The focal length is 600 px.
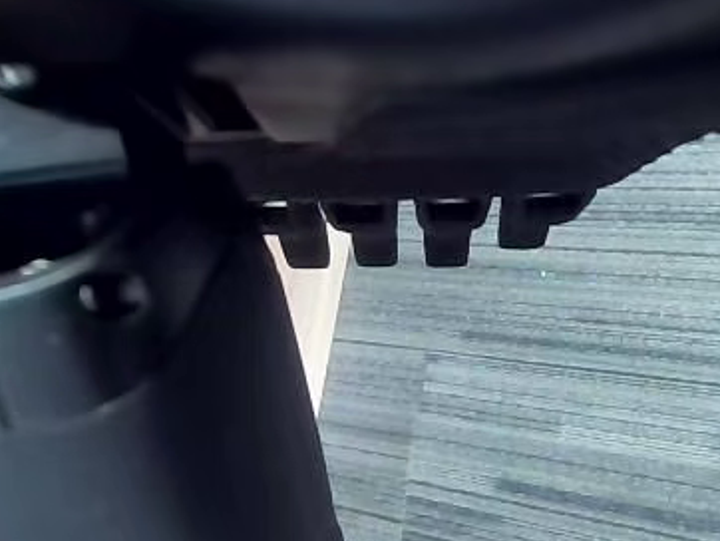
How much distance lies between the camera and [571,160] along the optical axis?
0.069 metres

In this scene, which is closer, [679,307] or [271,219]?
[271,219]

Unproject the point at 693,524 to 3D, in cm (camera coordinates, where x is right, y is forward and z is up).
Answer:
(29.9, 50.5, -22.7)

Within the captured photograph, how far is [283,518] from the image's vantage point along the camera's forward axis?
0.067 metres

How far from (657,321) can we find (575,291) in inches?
3.20

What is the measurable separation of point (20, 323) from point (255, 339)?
24 mm

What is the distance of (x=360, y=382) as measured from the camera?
665mm

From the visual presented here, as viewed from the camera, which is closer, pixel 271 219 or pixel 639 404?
pixel 271 219

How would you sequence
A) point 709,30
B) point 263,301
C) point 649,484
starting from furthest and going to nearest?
point 649,484, point 263,301, point 709,30

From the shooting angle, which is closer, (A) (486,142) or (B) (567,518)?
(A) (486,142)

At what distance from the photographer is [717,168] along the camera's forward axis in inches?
22.92

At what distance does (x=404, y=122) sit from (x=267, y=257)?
0.025 m

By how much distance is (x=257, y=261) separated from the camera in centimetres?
7.1

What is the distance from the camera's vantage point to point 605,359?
572 millimetres

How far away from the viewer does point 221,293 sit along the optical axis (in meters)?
0.063

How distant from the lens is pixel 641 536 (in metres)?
0.518

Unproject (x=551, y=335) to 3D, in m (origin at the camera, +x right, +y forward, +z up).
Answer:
(0.195, 0.598, -0.066)

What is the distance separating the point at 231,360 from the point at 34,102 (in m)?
0.029

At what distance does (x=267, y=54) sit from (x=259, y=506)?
4.5cm

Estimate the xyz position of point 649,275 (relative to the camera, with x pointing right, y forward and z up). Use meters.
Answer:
(0.282, 0.578, -0.005)

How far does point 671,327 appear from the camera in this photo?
0.557 m

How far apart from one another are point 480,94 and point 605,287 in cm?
58.7

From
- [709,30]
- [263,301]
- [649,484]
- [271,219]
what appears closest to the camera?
[709,30]
